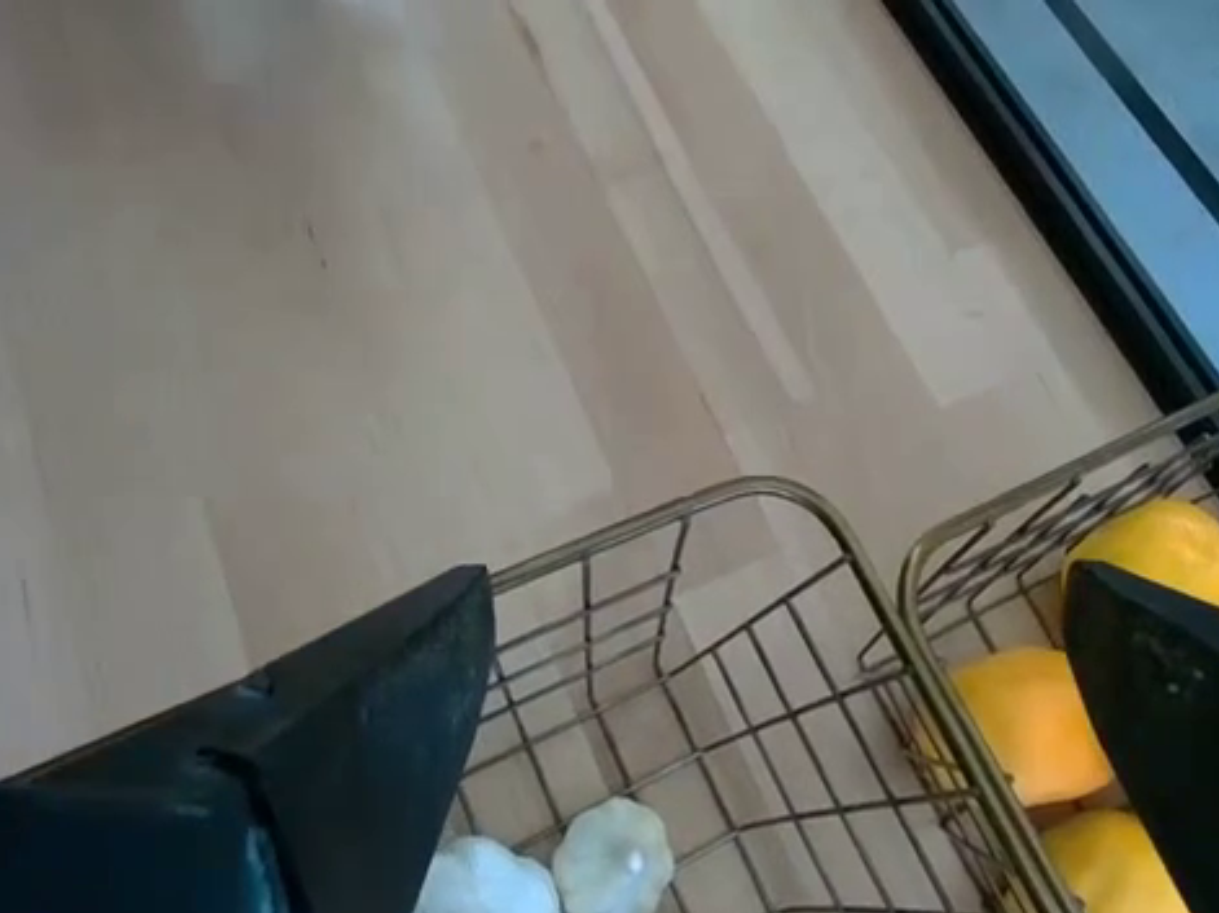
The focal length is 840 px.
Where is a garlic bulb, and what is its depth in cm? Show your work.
Location: (617, 862)
Edges: (556, 882), (668, 849)
Size in the image = sqrt((668 - 556)^2 + (882 - 849)^2) = 117 px
Actual size ≈ 3.5 cm
Distance from the camera = focal length * actual size / size in the image = 840 * 3.5 / 117 = 25.1 cm
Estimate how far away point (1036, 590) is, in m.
0.338
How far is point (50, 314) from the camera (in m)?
0.316
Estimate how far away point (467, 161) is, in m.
0.372
